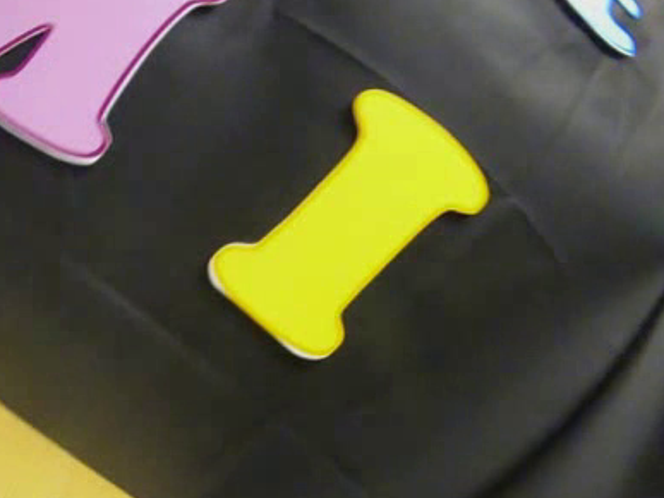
the surface at (383, 334) range from camera (mm)	599
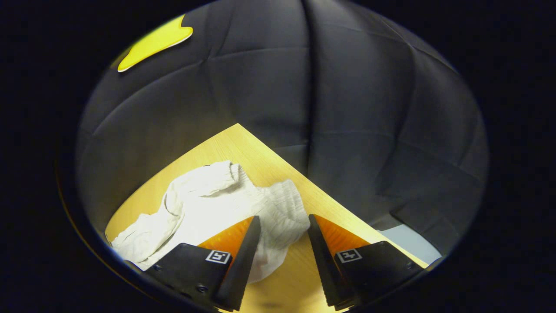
the surface at (263, 108) range from camera (mm)	415
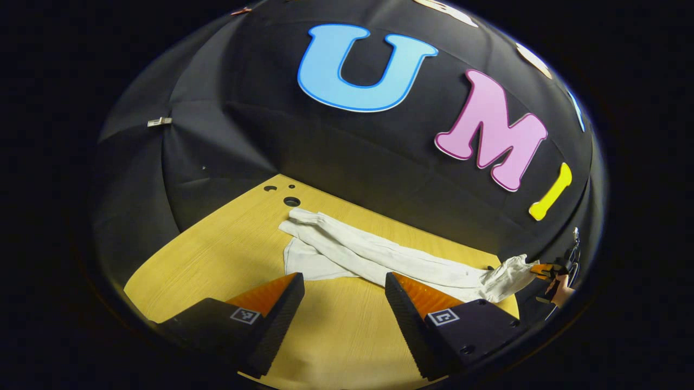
the surface at (319, 102) range from camera (mm)	384
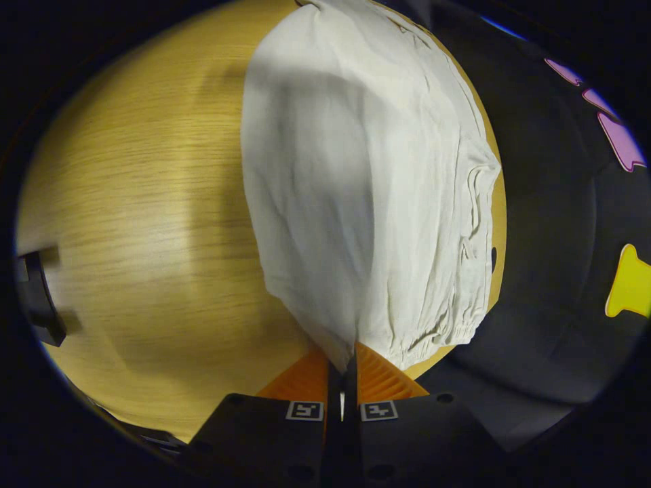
the surface at (215, 355) range from camera (mm)	92
